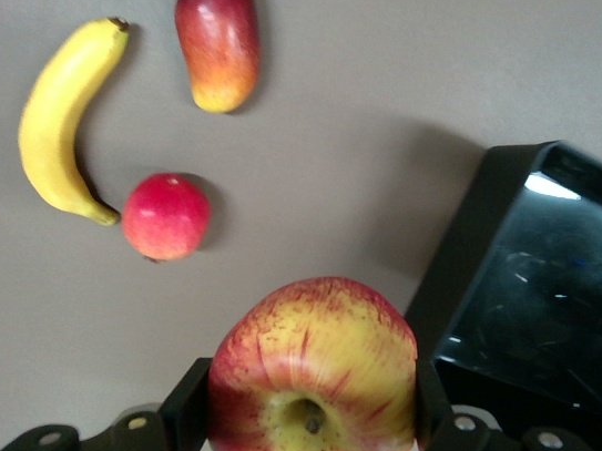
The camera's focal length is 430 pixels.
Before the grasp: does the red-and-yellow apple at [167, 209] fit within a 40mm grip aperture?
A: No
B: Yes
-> A
